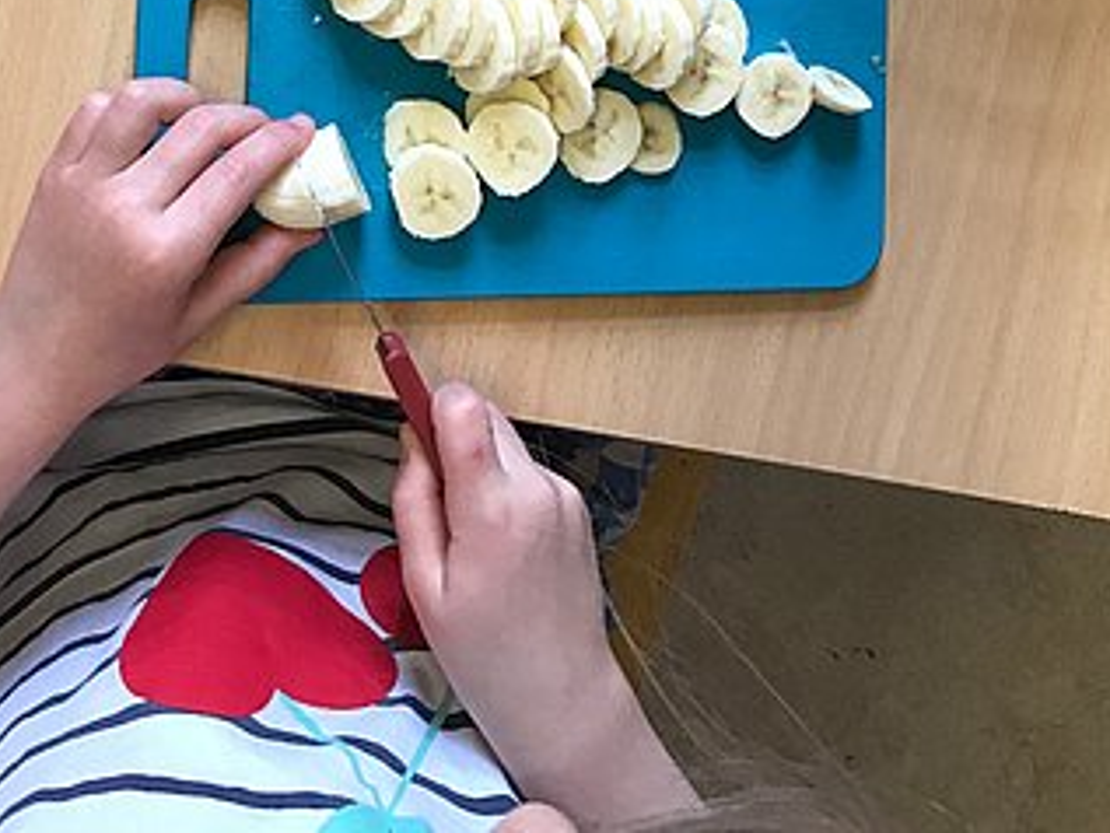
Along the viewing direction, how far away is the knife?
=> Roughly 116.6 centimetres.
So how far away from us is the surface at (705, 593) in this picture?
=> Roughly 172.9 centimetres.
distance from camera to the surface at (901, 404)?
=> Roughly 119.9 centimetres.
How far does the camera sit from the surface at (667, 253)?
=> Roughly 119.0 centimetres.
